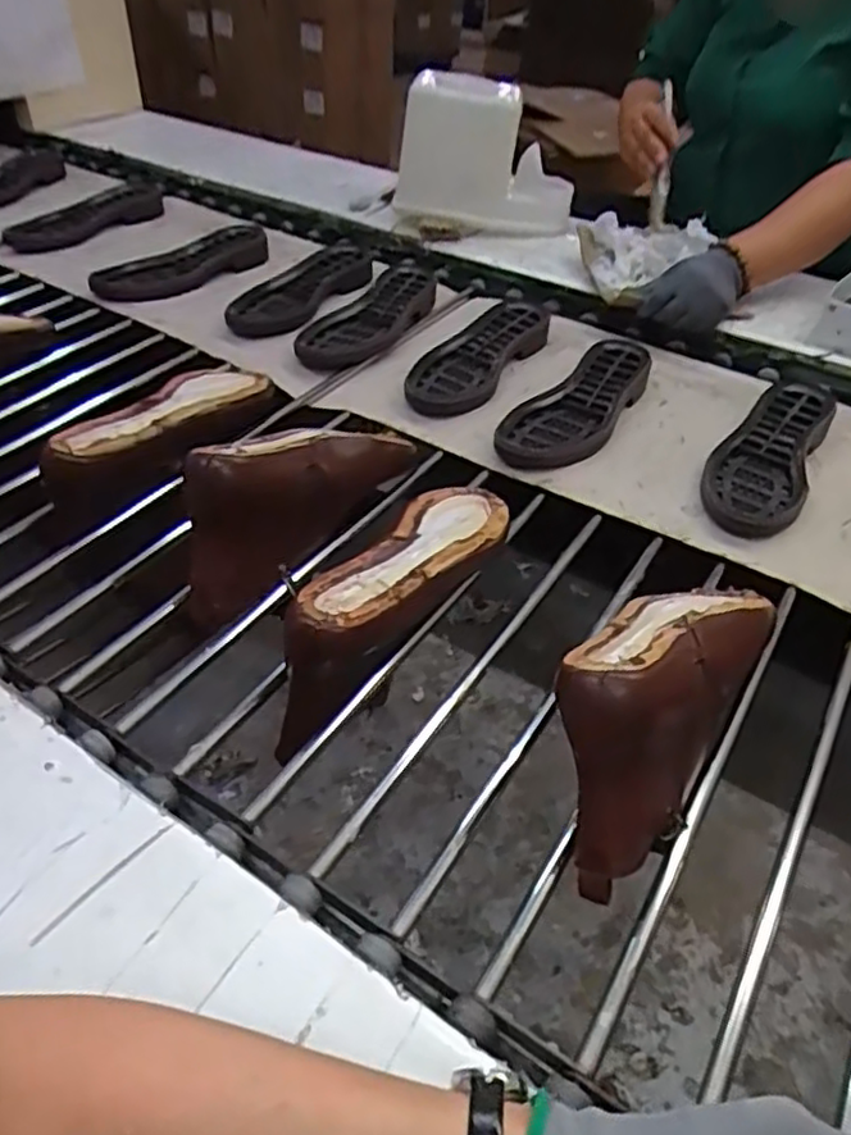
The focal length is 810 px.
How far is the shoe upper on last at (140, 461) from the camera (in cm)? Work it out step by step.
Opposite edges: (56, 516), (271, 381)
True size ≈ 23.3 cm
Apparent size = √((271 - 56)² + (516 - 381)²) = 254 px
Distance = focal length × true size / apparent size = 810 × 23.3 / 254 = 74.3 cm
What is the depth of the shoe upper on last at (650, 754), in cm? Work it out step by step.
Opposite edges: (744, 590), (590, 902)
True size ≈ 22.5 cm
Apparent size = √((744 - 590)² + (902 - 590)²) = 348 px
Distance = focal length × true size / apparent size = 810 × 22.5 / 348 = 52.4 cm
